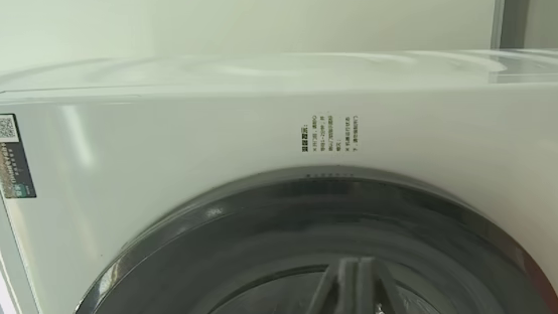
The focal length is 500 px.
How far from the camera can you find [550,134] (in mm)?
405

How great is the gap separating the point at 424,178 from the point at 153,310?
0.259m

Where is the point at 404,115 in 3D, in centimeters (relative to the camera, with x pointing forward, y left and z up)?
(41.1, -10.1, 3.5)

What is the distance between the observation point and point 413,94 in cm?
40.7

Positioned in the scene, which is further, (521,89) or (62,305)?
(62,305)

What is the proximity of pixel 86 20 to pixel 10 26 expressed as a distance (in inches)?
5.00

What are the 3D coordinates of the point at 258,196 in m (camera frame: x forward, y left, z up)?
(0.412, 0.016, -0.032)

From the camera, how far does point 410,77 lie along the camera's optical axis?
17.29 inches

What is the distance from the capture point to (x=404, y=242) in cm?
41.4

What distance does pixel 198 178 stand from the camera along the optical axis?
43.2cm

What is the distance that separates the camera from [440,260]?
1.364 feet

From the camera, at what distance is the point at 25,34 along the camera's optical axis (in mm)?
1010

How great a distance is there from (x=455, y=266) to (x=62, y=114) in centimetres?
33.5

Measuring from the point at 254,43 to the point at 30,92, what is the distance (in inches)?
22.79

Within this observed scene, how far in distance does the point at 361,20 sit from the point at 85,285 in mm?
716

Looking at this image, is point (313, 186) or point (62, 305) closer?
point (313, 186)

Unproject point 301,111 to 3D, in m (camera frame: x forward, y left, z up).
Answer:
(0.417, -0.019, 0.035)

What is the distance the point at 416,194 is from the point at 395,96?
0.080 m

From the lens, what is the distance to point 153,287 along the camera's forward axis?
1.425 feet

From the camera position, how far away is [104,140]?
430 millimetres
